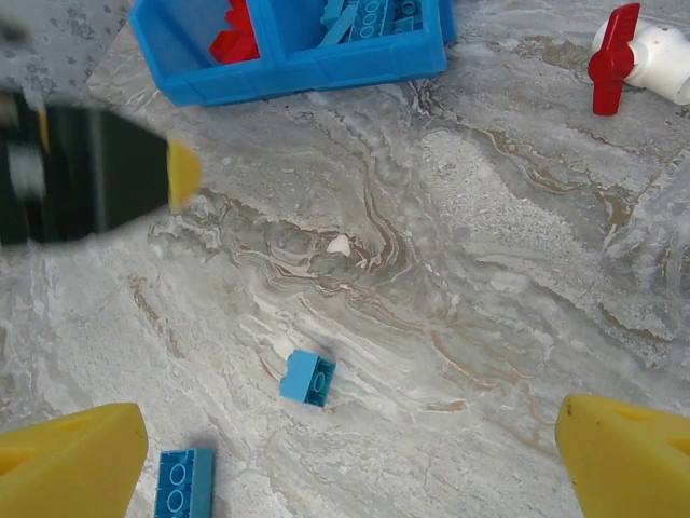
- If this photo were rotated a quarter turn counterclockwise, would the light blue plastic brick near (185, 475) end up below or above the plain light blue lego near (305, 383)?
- Below.
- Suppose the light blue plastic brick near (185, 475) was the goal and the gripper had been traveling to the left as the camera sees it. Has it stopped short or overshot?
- Stopped short.
